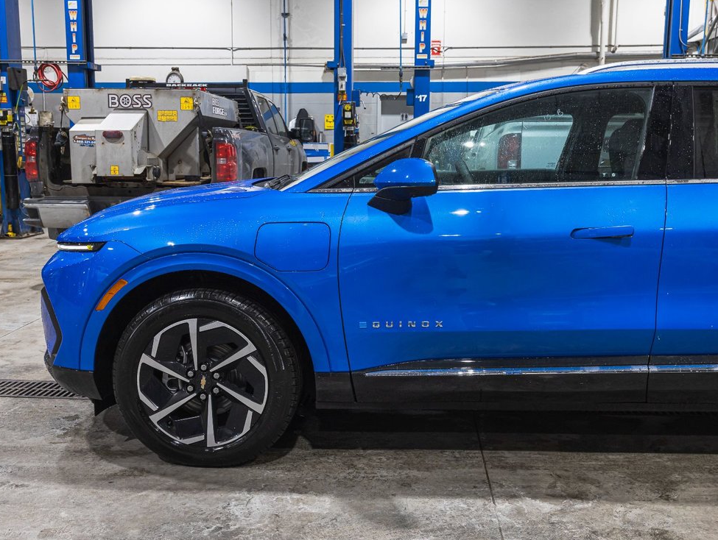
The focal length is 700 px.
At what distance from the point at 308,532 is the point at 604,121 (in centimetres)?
189

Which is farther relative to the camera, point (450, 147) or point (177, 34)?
point (177, 34)

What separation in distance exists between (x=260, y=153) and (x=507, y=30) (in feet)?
35.8

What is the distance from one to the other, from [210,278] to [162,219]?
30 centimetres

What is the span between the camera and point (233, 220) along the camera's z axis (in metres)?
2.73

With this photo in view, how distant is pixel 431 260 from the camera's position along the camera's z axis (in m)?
2.62

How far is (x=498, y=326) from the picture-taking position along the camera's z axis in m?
2.65

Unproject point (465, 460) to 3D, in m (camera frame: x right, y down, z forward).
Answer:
(0.45, 0.80, 2.95)

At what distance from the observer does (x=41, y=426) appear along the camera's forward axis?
339 cm

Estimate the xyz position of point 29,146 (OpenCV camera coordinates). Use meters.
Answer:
(-3.35, -1.25, 7.15)

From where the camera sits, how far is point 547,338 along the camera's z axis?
8.71ft

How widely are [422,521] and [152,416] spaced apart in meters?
1.15

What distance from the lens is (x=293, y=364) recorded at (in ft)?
9.07

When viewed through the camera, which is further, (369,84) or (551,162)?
(369,84)

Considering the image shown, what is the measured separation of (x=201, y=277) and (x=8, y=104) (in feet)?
28.9

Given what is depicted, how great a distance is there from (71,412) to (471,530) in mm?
2197

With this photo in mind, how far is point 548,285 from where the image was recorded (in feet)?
8.58

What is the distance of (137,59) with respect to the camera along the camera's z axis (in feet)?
56.2

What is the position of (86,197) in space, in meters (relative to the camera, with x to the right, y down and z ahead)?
(-2.70, -0.72, 6.97)

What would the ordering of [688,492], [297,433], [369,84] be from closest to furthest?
[688,492] → [297,433] → [369,84]

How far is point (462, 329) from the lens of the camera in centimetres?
266

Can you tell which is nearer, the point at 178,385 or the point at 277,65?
the point at 178,385

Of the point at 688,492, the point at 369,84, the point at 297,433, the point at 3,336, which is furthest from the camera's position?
the point at 369,84
